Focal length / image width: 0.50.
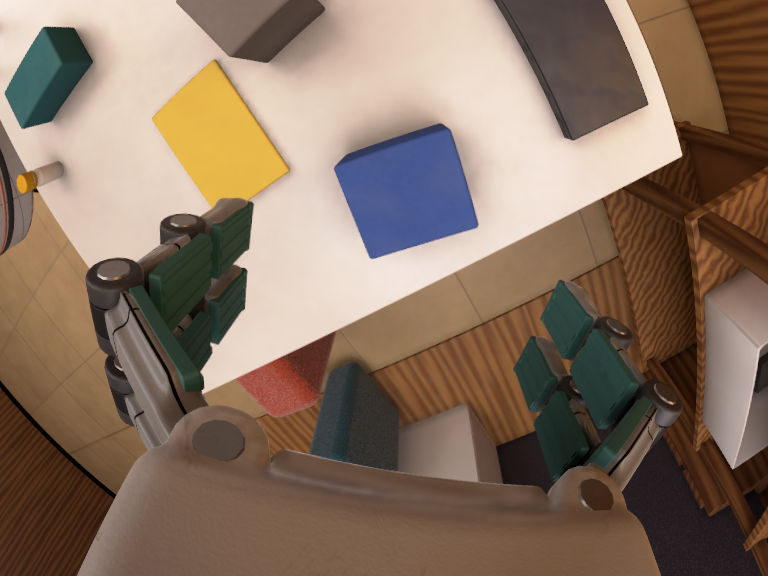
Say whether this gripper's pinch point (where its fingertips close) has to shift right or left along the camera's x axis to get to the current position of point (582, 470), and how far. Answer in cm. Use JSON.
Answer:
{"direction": "right", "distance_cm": 3.1}

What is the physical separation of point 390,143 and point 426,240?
0.261ft

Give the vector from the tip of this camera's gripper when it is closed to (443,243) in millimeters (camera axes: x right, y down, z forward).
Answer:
(51, -44, 208)

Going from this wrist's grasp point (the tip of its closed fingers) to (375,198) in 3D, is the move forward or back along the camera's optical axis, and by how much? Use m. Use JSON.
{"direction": "forward", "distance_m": 0.130}

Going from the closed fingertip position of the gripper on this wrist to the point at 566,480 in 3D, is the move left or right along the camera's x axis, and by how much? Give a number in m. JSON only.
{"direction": "right", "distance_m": 0.026}

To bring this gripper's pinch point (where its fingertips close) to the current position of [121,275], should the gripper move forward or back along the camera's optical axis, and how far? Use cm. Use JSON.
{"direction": "back", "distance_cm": 7.6}

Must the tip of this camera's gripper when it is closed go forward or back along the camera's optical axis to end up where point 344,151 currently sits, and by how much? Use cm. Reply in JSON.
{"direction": "forward", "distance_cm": 17.1}

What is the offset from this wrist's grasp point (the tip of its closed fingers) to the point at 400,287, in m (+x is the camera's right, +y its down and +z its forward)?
(0.011, -0.003, 0.233)

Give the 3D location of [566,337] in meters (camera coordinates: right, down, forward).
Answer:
(0.066, 0.018, 0.128)

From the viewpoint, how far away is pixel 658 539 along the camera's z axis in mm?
938

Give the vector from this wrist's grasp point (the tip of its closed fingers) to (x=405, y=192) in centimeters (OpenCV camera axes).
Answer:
(1.0, -7.2, 12.7)

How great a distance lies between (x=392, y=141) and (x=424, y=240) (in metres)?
0.082

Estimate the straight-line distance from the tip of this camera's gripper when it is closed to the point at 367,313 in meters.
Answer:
0.251

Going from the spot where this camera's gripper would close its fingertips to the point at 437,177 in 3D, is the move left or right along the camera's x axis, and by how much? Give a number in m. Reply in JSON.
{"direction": "right", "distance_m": 0.033}

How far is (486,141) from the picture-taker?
0.309m

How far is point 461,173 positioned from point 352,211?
86mm

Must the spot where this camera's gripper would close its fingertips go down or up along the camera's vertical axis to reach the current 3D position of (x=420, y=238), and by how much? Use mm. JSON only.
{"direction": "up", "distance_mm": 40}

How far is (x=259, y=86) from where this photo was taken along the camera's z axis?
0.293 metres

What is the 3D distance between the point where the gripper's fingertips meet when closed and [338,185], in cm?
21.4

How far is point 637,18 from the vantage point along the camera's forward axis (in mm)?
856
